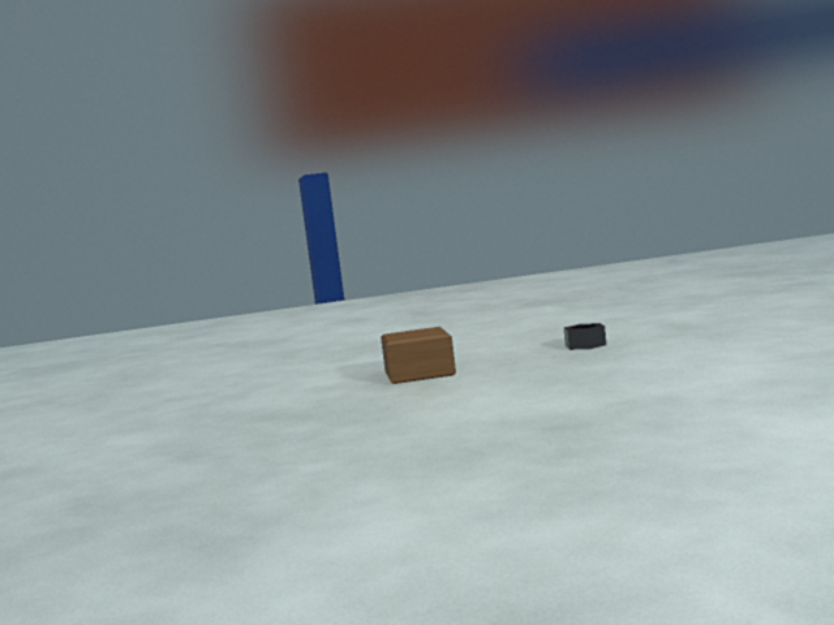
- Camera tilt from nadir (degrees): 83 degrees
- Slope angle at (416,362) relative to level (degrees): 90 degrees
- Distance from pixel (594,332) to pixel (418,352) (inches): 3.7 inches
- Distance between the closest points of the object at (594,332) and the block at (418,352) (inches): 2.5 inches
